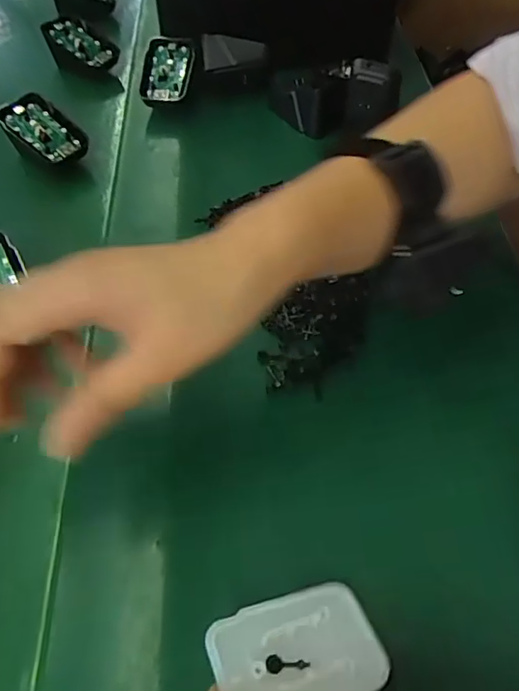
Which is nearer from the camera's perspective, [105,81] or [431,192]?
[431,192]

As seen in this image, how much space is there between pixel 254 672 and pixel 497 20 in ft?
3.369

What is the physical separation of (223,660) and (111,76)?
506 mm

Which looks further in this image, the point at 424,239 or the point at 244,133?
the point at 244,133

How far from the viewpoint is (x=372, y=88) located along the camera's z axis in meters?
0.405

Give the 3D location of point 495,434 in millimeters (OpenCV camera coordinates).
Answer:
(135, 51, 301)

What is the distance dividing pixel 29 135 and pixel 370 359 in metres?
0.315

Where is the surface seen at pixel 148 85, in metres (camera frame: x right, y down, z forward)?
(-0.096, -0.226, 0.449)

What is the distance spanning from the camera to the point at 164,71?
0.456 meters

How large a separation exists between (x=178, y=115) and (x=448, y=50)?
0.661m

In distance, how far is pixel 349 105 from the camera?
41.8 cm

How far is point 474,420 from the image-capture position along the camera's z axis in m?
0.306

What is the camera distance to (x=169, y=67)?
0.457 meters

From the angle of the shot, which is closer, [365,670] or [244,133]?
[365,670]

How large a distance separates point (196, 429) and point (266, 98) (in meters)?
0.317

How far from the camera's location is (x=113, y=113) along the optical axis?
47.6 cm

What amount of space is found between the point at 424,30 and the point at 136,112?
2.057ft

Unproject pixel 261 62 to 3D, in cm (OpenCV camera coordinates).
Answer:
(0.2, -25.5, 46.3)

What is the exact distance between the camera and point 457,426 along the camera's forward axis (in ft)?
1.009

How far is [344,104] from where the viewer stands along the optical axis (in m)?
0.421

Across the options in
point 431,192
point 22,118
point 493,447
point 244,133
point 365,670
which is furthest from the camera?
point 244,133

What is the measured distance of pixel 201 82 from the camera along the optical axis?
459 mm

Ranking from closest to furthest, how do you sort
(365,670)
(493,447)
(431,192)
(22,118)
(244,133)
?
(365,670) → (431,192) → (493,447) → (22,118) → (244,133)
